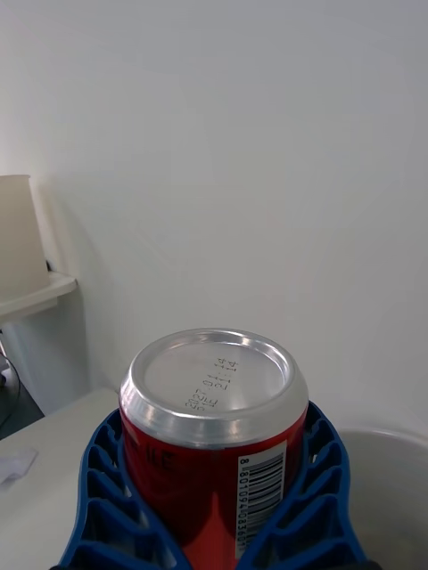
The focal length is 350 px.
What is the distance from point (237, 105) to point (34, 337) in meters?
1.22

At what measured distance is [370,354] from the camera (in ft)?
0.85

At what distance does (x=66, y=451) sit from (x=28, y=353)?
747 mm

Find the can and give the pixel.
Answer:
[215, 427]

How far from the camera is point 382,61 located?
0.653 ft

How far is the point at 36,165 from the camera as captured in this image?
2.454 ft

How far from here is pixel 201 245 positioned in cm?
39.3

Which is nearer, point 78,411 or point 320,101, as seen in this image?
point 320,101

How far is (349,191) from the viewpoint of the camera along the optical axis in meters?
0.23

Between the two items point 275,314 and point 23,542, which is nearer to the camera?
point 275,314

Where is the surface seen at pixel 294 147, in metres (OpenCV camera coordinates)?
(0.061, -0.103, 0.260)

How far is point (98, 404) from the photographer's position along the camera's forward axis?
2.537 ft

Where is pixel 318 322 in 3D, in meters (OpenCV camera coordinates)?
(0.087, 0.030, 0.286)

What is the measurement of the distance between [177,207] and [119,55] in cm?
19.5

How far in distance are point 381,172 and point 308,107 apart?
0.07 metres

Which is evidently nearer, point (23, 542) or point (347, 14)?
point (347, 14)

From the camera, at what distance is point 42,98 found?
2.048ft

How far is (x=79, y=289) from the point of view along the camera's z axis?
0.75 m
